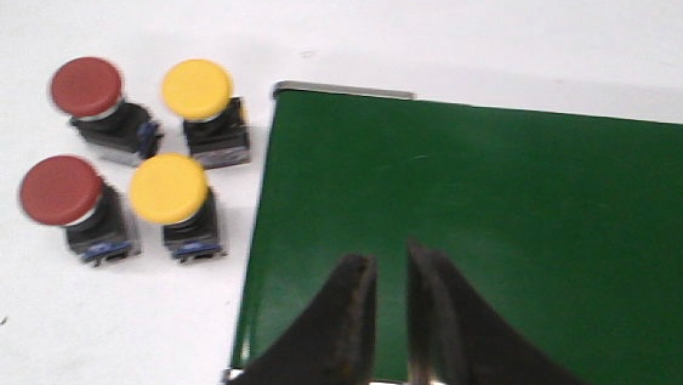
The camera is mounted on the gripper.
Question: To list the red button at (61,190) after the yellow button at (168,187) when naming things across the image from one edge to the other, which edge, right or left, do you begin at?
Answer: Right.

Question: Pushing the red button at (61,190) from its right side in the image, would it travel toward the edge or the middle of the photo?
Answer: The edge.

